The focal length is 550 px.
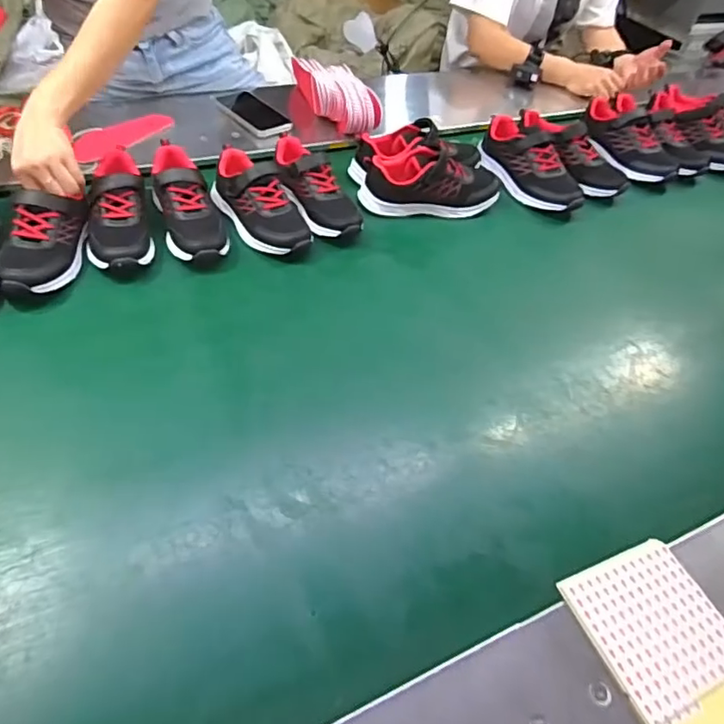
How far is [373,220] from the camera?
838mm

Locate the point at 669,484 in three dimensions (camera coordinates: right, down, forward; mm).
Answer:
(318, 124, 613)

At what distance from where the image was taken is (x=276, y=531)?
1.720 feet

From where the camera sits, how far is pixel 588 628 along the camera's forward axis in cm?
49.1

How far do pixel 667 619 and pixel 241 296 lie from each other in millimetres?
557

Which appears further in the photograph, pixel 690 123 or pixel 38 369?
pixel 690 123

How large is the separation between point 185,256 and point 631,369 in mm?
601

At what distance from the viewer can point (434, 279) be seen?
0.782 metres

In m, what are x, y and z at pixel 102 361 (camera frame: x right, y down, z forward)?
(-0.304, -0.002, 0.617)

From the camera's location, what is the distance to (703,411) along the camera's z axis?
2.287 ft

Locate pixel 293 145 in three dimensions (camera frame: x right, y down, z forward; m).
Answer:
(-0.113, -0.351, 0.849)

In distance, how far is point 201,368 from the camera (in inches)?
25.41

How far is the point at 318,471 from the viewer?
574 mm

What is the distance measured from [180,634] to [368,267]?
1.664ft

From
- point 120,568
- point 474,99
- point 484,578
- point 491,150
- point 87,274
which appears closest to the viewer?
point 120,568

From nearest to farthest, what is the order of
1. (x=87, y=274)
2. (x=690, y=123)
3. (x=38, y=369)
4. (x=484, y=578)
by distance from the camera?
(x=484, y=578) < (x=38, y=369) < (x=87, y=274) < (x=690, y=123)

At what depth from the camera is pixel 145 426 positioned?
1.911 ft

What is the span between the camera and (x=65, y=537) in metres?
0.485

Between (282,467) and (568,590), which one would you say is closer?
(568,590)

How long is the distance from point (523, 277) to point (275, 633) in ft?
1.985

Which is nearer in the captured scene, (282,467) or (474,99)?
(282,467)

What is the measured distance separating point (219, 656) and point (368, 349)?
1.205ft

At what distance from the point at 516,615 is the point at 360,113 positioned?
786 mm
